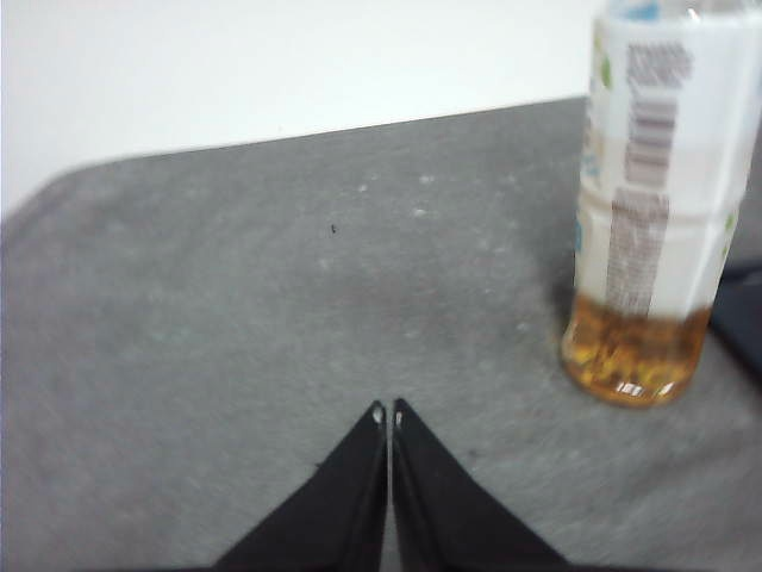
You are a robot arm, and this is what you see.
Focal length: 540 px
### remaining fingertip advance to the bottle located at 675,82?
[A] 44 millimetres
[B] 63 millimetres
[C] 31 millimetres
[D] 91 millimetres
[D] 91 millimetres

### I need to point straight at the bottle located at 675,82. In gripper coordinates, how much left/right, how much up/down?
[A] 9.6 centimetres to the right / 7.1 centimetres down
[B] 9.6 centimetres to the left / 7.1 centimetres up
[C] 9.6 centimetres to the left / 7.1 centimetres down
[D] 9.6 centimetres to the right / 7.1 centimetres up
[D] 9.6 centimetres to the right / 7.1 centimetres up

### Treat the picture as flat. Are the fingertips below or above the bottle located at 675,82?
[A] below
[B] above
[A] below

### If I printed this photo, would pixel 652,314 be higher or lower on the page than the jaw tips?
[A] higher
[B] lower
[A] higher

